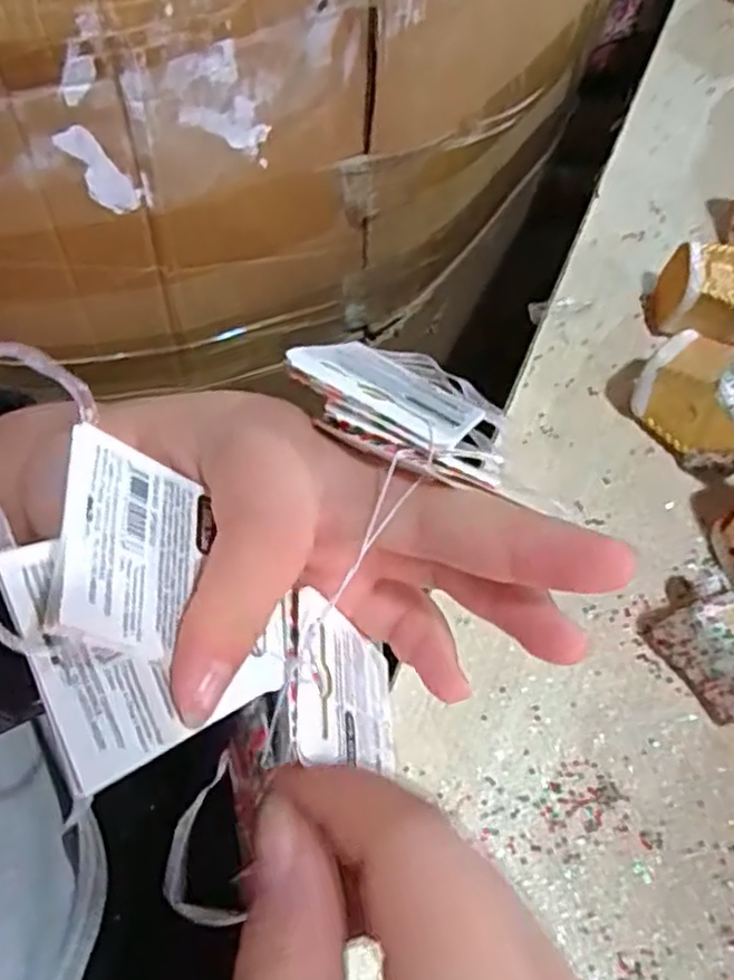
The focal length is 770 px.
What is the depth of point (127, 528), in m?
0.154
